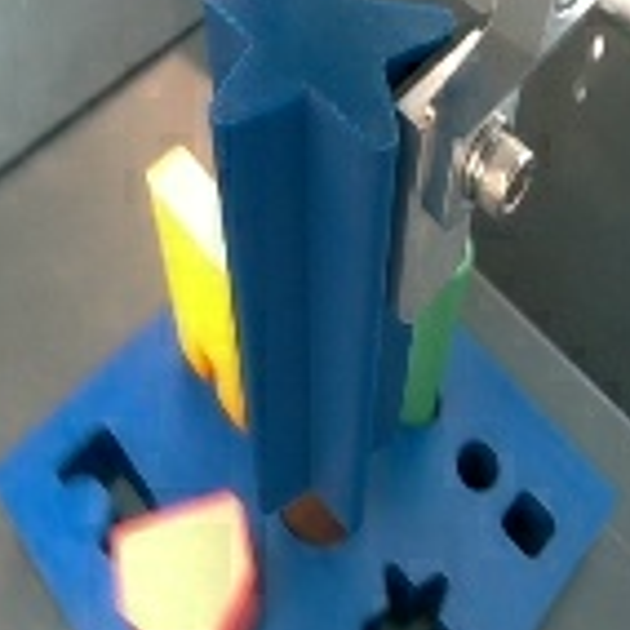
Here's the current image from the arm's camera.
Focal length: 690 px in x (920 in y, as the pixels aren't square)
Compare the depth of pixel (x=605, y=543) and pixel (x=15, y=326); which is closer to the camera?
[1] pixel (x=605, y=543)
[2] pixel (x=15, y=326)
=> 1
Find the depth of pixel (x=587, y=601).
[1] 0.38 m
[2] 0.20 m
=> 1
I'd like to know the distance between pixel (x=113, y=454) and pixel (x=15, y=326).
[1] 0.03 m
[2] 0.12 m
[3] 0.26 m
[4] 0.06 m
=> 2
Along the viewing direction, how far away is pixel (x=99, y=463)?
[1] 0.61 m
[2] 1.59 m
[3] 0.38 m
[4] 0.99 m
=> 3
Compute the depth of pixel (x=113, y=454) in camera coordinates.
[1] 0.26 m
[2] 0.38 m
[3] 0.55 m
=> 2
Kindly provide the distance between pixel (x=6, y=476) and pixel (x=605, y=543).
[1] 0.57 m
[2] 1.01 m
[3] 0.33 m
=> 3
